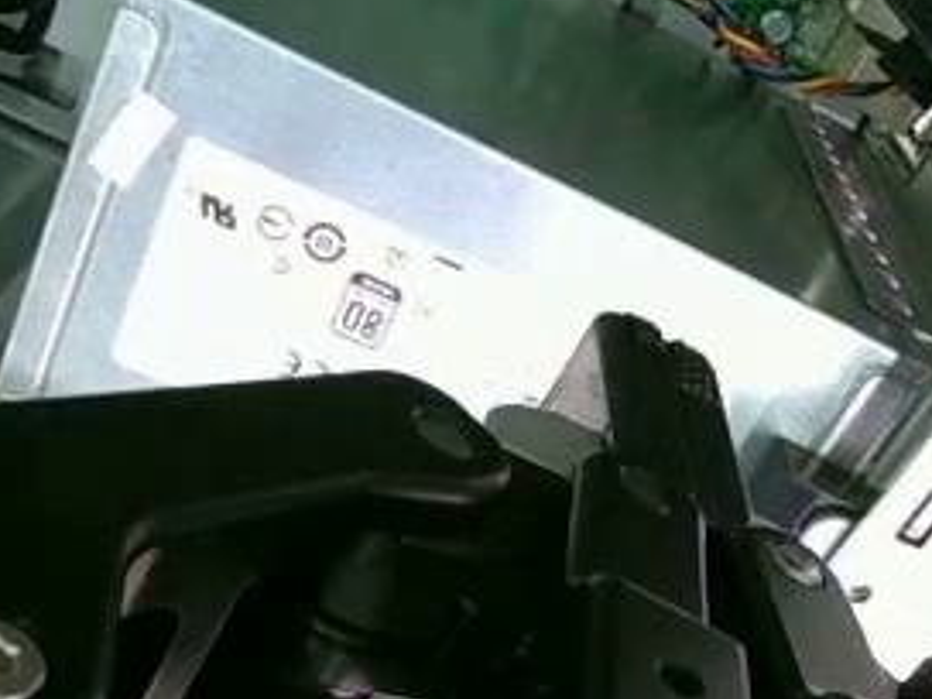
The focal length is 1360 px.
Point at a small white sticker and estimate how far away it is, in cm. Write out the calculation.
Pixel: (138, 131)
Edges: (102, 177), (158, 103)
Size in pixels = √((158 − 102)² + (177 − 103)²) = 93 px
Real size ≈ 1.5 cm
Distance from the camera = focal length × real size / size in pixels = 1360 × 1.5 / 93 = 21.9 cm
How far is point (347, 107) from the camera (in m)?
0.202
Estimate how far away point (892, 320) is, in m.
0.231
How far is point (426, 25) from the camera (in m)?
0.243
